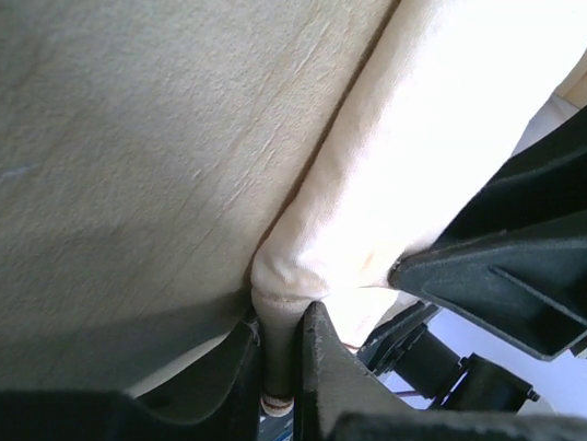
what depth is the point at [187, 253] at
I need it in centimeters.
approx. 10.0 centimeters
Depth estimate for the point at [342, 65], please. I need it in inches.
approx. 3.9 inches
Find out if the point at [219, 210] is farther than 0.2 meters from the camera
no
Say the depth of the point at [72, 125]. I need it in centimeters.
approx. 6.1 centimeters
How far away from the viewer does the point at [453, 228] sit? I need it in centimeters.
approx. 18.4 centimeters
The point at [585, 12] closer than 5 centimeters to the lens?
no
